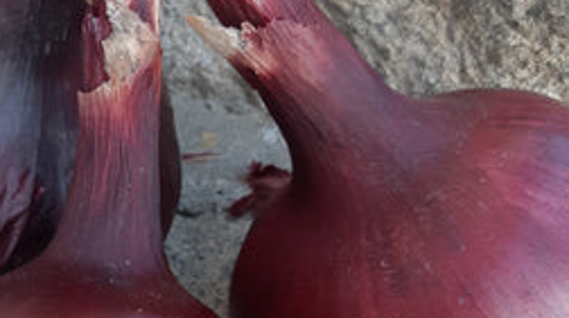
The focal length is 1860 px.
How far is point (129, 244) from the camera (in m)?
0.376
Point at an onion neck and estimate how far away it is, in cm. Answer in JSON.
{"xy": [118, 165], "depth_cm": 38.0}
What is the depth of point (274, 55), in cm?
38.3
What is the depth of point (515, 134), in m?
0.383
